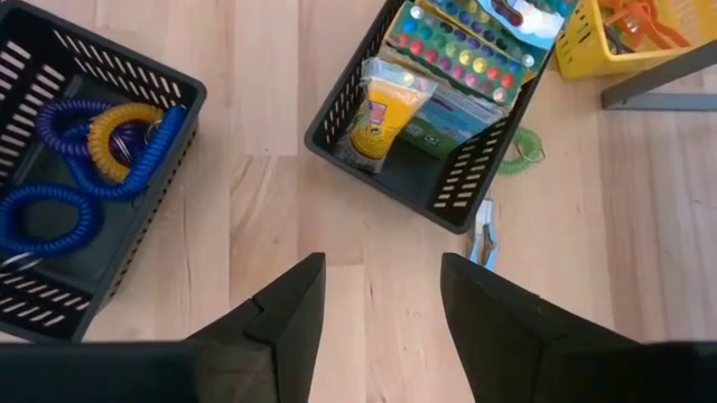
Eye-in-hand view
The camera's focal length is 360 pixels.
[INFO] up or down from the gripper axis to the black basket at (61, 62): Up.
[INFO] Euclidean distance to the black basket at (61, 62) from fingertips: 25.0 centimetres.
